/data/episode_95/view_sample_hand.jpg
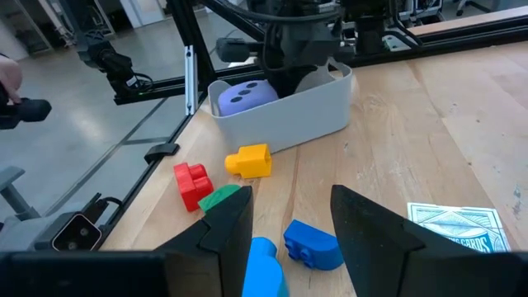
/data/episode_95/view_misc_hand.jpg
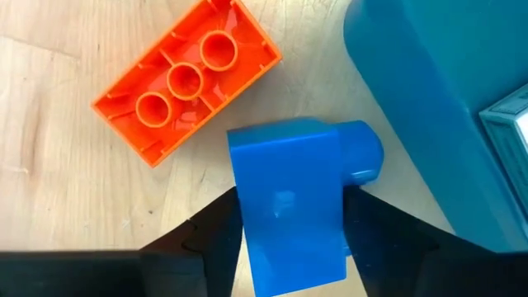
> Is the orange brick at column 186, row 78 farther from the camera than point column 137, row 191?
No
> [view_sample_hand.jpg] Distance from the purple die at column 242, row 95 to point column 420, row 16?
Measured point to point, point column 420, row 16 and the purple die at column 242, row 95 are 1.948 m apart.
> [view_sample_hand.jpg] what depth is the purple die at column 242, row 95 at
The depth of the purple die at column 242, row 95 is 0.365 m.
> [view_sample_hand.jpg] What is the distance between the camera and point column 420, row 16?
As far as I can tell, point column 420, row 16 is 1.769 m from the camera.
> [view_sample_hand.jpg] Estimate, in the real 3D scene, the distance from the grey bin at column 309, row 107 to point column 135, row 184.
The Euclidean distance from the grey bin at column 309, row 107 to point column 135, row 184 measures 0.282 m.
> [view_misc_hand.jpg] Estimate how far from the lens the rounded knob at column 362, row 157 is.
As far as I can tell, the rounded knob at column 362, row 157 is 0.099 m from the camera.
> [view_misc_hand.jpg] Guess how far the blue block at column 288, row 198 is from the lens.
The depth at the blue block at column 288, row 198 is 0.092 m.
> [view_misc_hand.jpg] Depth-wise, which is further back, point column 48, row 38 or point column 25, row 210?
Measured from the camera, the farther of point column 48, row 38 and point column 25, row 210 is point column 25, row 210.
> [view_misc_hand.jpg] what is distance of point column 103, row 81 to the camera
Point column 103, row 81 is at a depth of 0.113 m.
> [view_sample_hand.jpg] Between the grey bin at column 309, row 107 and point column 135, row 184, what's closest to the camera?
Weighing the grey bin at column 309, row 107 against point column 135, row 184 for camera distance, the nearer is the grey bin at column 309, row 107.
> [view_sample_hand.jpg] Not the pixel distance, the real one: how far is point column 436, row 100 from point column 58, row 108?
The segment joining point column 436, row 100 and point column 58, row 108 has a length of 4.392 m.
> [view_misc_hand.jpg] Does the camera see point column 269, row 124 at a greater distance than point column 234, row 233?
Yes
